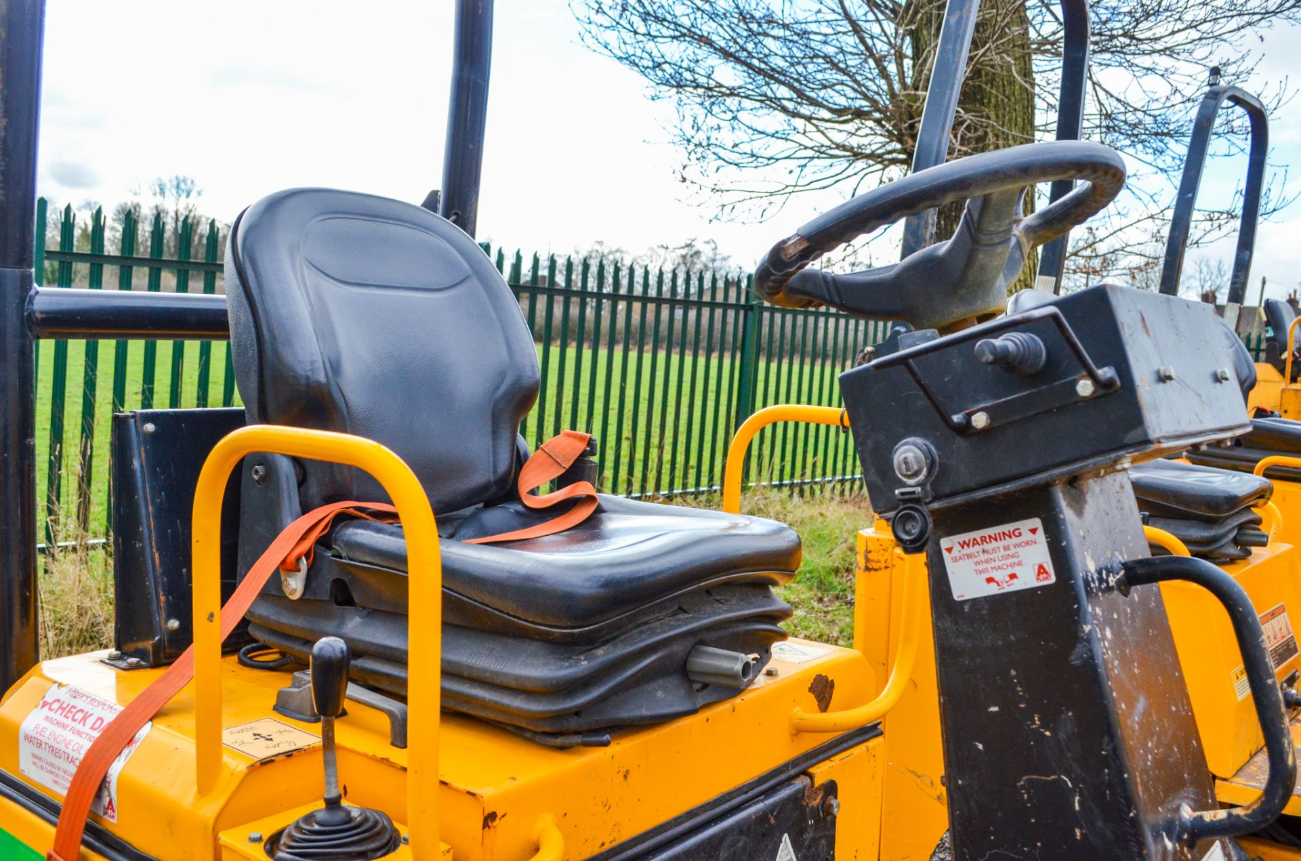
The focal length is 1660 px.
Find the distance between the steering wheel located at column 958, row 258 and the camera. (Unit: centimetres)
162 cm
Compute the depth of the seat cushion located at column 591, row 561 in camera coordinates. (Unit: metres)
1.58 m
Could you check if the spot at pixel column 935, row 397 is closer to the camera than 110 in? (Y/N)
Y
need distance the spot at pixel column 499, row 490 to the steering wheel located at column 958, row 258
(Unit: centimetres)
71 cm
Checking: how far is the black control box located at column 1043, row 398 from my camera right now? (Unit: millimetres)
1404 mm
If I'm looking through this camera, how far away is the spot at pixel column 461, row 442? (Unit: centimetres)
203 cm
